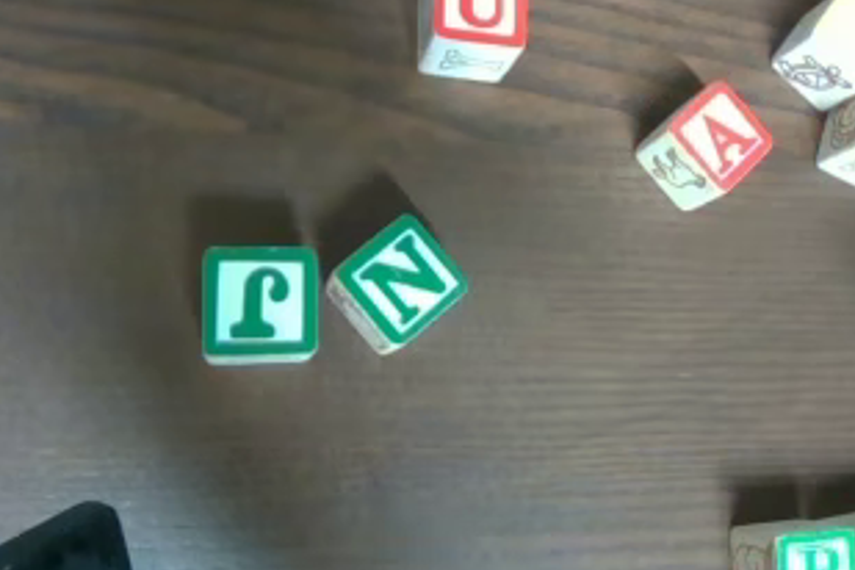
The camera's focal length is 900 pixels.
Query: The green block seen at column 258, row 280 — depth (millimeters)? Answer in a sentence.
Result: The camera sees the green block seen at column 258, row 280 at a depth of 249 millimeters.
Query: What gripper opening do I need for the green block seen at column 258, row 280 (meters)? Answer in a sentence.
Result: The green block seen at column 258, row 280 has a width of 0.030 meters.
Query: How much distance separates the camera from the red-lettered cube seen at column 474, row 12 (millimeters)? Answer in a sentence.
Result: Relative to the camera, the red-lettered cube seen at column 474, row 12 sits at a depth of 286 millimeters.
